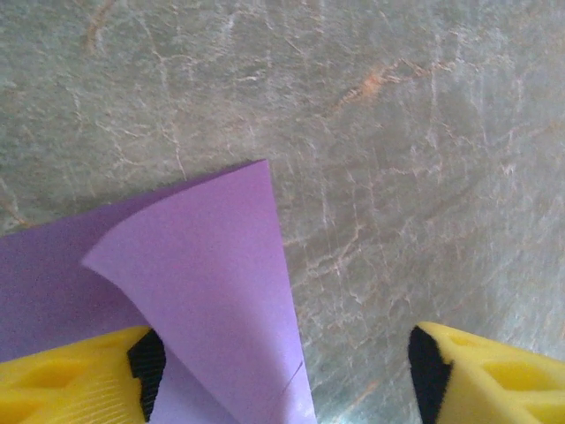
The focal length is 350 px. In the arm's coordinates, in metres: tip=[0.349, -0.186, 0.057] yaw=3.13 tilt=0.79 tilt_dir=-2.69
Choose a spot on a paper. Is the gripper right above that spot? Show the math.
Paper: at (189, 253)
Spot straight below the gripper: (210, 301)
Error right in the image ≈ -0.007 m
Error up in the image ≈ 0.019 m
Image right, in the arm's axes = (cos(yaw), sin(yaw)) = (cos(3.13), sin(3.13)) = (-1.000, 0.012)
Image up, in the arm's axes = (-sin(yaw), cos(yaw)) = (-0.012, -1.000)
Move = error right × image right + error up × image up = -0.007 × (-1.000, 0.012) + 0.019 × (-0.012, -1.000) = (0.007, -0.019) m
Goal = tip + move = (0.349, -0.186) + (0.007, -0.019) = (0.356, -0.205) m
Length of the move = √(0.007² + (-0.019)²) = 0.02025 m
Lined up (within 0.02 m)? 0.02025 ≥ 0.02, so no
